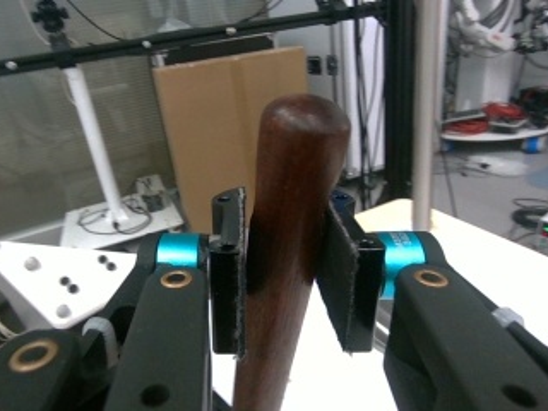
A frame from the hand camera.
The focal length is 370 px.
Operator: which is deeper point (478, 124) or point (250, 62)
Use a full sentence.
Robot: Measured from the camera, the farther of point (478, 124) and point (250, 62) is point (478, 124).
Operator: which is deeper point (545, 110) or point (93, 184)
Use a full sentence.
Robot: Measured from the camera, the farther of point (545, 110) and point (93, 184) is point (545, 110).
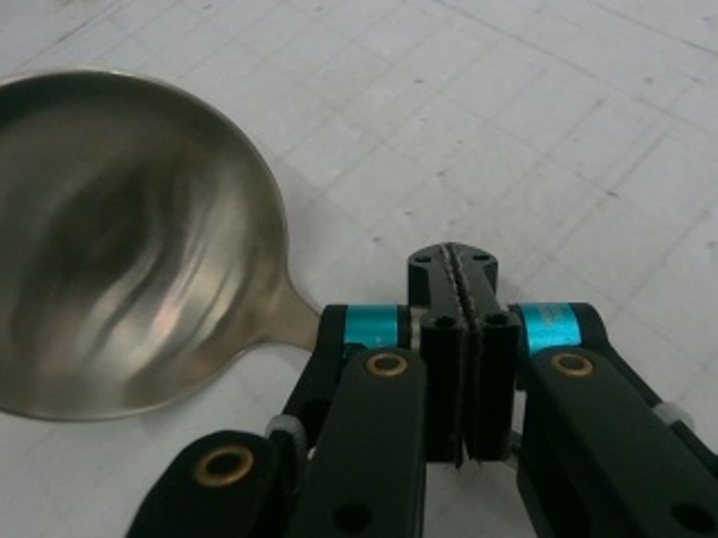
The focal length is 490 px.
Operator: which is deeper point (481, 169) or point (568, 323)
Use a full sentence.
Robot: Measured from the camera, the farther of point (481, 169) and point (568, 323) is point (481, 169).
Operator: which is deeper point (286, 395) or point (308, 196)
Use a full sentence.
Robot: Measured from the camera, the farther of point (286, 395) and point (308, 196) is point (308, 196).
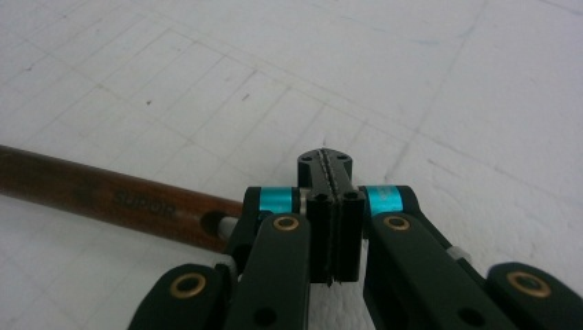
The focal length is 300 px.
Operator: which is deeper point (448, 46) or point (8, 140)
Use a full sentence.
Robot: Measured from the camera, the farther of point (448, 46) and point (8, 140) is point (448, 46).
Operator: which is deeper point (123, 186) or point (76, 132)
Use a full sentence.
Robot: Measured from the camera, the farther of point (123, 186) and point (76, 132) is point (76, 132).
